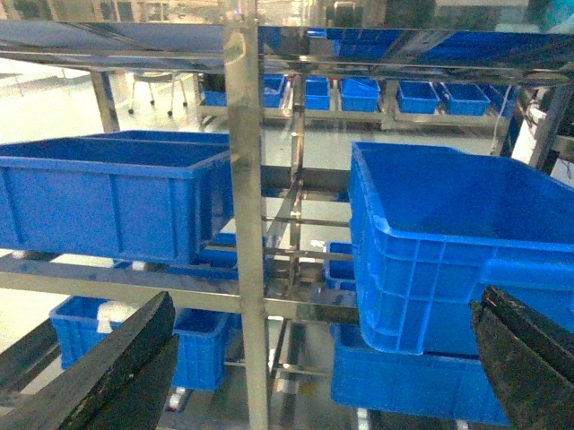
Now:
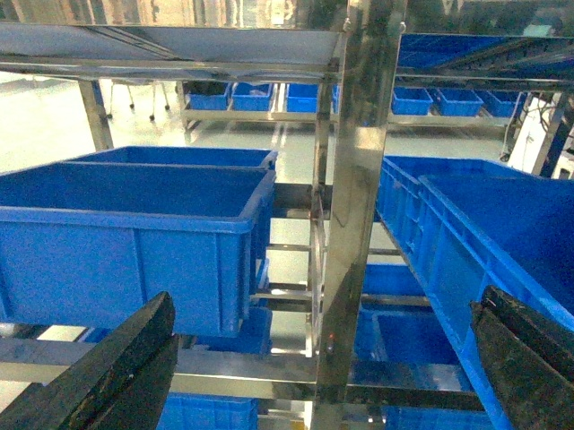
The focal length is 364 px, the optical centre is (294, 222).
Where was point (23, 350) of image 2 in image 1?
[29, 266]
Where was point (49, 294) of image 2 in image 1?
[49, 226]
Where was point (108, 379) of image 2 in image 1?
on the gripper
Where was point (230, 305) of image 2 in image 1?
[182, 238]
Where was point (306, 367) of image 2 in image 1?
[236, 285]
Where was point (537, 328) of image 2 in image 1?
on the gripper
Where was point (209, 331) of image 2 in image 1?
[167, 258]
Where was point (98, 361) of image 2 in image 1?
on the gripper
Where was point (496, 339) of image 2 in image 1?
on the gripper
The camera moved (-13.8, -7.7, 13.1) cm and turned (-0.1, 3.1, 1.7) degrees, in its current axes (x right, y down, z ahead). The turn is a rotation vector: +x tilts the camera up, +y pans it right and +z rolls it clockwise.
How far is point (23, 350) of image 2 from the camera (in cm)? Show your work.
Same point in image 1: (29, 266)
Lens distortion: small
Without the rotation = (29, 266) rotated by (0.1, -3.1, -1.7) degrees = (-1, 276)
Shift in y = 276 - 350 = -74 px
Pixels from centre = 276 - 222 = 54 px
Depth = (focal length · move down - pixels from centre · move ahead) / shift = (364 · (-7.7) - 54 · 13.1) / (-74) = (-2802.8 - 707.4) / (-74) = -3510.2 / (-74) = 47.4 cm
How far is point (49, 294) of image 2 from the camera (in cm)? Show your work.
Same point in image 1: (49, 226)
Lens distortion: small
Without the rotation = (49, 226) rotated by (0.1, -3.1, -1.7) degrees = (20, 233)
Shift in y = 233 - 294 = -61 px
Pixels from centre = 233 - 222 = 11 px
Depth = (focal length · move down - pixels from centre · move ahead) / shift = (364 · (-7.7) - 11 · 13.1) / (-61) = (-2802.8 - 144.1) / (-61) = -2946.9 / (-61) = 48.3 cm
